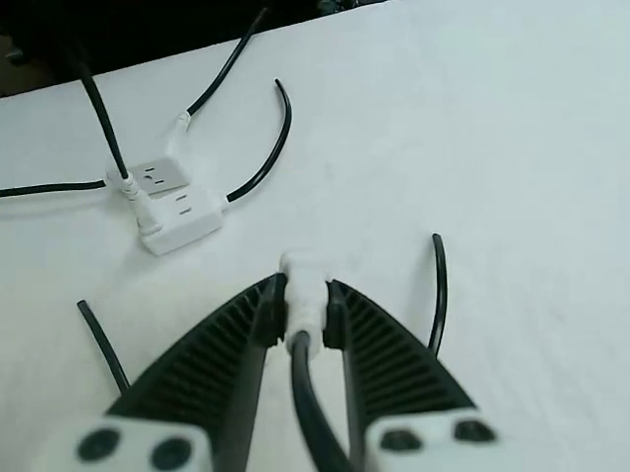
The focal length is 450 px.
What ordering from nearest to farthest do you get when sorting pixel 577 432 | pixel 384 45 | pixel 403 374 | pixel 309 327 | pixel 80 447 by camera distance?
pixel 80 447
pixel 403 374
pixel 309 327
pixel 577 432
pixel 384 45

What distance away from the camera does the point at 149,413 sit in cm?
8.0

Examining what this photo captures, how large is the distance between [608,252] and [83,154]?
357mm

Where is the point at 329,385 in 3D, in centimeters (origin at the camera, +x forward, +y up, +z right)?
(22.3, -7.4, 0.7)

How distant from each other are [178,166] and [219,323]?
0.683 feet

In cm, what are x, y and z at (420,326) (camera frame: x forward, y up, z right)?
(22.9, -4.6, 5.3)

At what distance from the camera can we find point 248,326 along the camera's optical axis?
11.0 centimetres

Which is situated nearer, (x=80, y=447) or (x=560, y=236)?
(x=80, y=447)

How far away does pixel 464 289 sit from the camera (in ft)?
0.77

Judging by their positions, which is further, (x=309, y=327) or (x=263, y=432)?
(x=263, y=432)

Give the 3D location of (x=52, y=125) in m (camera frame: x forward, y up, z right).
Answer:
(0.378, 0.094, -0.222)

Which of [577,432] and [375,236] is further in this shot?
[375,236]

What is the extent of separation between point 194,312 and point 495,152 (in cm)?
20.3

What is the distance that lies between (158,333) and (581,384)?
214 mm

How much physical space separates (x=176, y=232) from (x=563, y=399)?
0.22 metres

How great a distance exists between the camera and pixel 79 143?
35.7cm

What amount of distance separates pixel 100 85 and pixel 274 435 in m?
0.34

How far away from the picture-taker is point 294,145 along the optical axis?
309 millimetres

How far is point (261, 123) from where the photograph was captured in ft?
1.07

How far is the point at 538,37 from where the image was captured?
319 mm

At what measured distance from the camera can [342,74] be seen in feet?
1.11

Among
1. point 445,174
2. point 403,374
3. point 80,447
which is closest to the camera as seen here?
point 80,447

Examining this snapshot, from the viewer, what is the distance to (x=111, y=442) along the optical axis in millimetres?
72
